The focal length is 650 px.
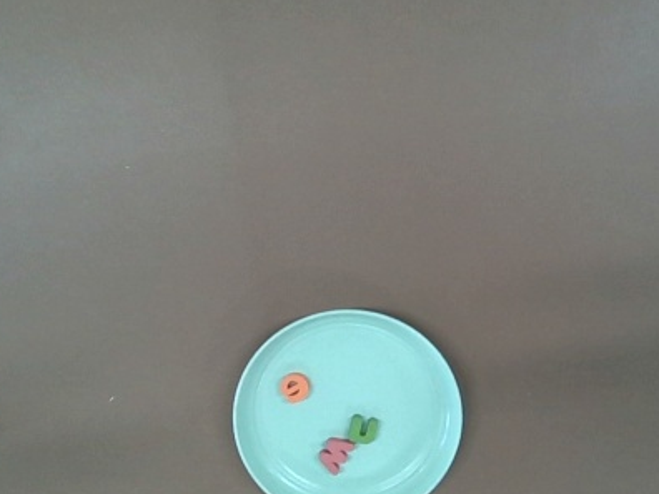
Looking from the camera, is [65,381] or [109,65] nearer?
[109,65]

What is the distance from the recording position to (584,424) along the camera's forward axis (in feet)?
1.850

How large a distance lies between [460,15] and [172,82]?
24.2 centimetres

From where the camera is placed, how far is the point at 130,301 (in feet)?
1.868

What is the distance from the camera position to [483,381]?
564 mm

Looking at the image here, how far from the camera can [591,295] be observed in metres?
0.550

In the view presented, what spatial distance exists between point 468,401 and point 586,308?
0.433ft

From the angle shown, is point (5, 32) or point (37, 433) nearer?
point (5, 32)

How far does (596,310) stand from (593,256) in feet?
0.155

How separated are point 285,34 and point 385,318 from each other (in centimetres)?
24.7

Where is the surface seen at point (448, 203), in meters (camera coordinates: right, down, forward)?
(0.101, -0.036, 0.547)

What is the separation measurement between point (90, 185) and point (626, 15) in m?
0.465

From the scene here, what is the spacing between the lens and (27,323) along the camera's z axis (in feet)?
1.891

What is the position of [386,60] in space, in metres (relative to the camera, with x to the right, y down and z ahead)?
(0.047, -0.152, 0.535)

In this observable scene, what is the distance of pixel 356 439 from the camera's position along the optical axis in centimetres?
56.5

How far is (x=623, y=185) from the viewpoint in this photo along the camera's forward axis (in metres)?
0.538

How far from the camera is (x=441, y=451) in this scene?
553 millimetres

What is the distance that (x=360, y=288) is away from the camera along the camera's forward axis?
55.9cm

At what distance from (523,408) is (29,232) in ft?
1.515

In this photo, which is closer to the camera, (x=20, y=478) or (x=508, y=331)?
(x=508, y=331)

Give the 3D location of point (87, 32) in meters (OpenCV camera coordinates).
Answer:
(-0.198, -0.175, 0.544)
